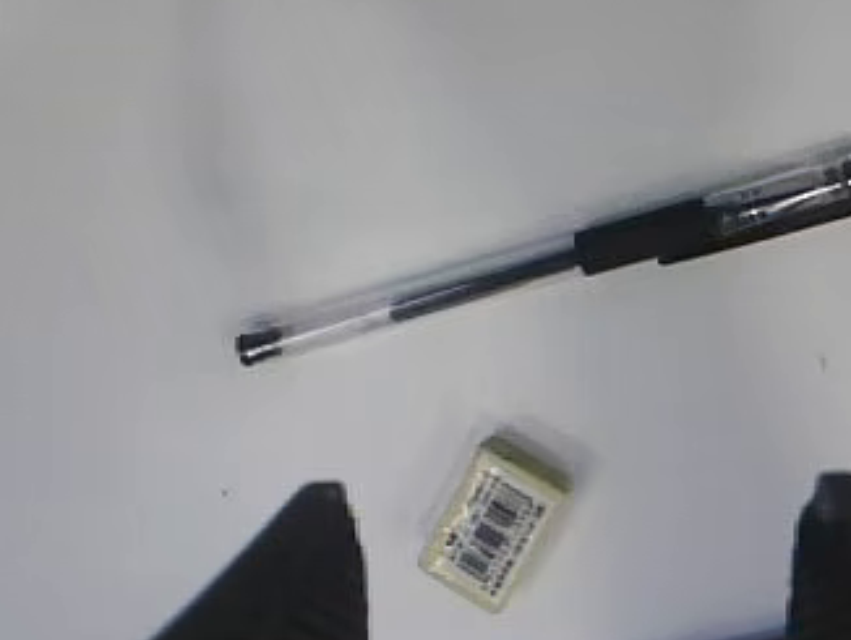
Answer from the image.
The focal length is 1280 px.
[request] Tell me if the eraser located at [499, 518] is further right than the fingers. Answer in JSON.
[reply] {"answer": false}
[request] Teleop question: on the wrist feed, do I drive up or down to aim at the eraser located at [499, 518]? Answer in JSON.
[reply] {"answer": "down"}
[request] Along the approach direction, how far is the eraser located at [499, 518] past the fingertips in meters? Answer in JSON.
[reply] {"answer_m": 0.133}
